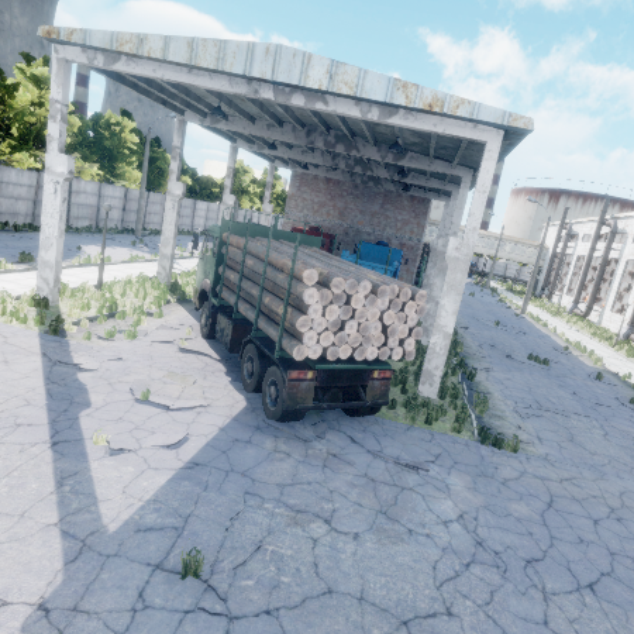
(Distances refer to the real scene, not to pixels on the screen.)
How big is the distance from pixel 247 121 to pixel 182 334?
1030 cm

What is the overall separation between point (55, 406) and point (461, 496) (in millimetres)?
8110

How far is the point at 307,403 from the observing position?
9.87 metres

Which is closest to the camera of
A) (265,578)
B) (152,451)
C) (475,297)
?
(265,578)

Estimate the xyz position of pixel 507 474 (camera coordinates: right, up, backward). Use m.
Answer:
(4.28, -3.50, -9.64)

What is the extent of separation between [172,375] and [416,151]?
13702 millimetres

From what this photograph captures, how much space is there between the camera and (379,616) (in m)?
5.56

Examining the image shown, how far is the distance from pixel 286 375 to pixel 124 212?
117 ft

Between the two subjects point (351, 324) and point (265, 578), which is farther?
point (351, 324)

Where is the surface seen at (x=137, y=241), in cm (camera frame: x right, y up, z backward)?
(-1347, 576, -3609)

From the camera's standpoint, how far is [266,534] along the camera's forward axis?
264 inches

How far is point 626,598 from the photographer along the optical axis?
642 centimetres

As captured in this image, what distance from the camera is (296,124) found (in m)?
19.0

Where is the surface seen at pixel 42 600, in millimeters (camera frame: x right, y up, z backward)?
(-2931, -3079, -5237)

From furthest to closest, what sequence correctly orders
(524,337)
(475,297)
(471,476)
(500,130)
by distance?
1. (475,297)
2. (524,337)
3. (500,130)
4. (471,476)

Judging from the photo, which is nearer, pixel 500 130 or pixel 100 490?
pixel 100 490

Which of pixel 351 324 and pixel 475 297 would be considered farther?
pixel 475 297

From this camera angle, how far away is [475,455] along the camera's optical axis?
10.3 metres

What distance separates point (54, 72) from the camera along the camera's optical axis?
14.5m

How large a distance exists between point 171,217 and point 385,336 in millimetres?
15379

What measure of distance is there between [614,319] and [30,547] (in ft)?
150

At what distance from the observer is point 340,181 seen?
3340cm

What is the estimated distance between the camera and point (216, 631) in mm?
5067
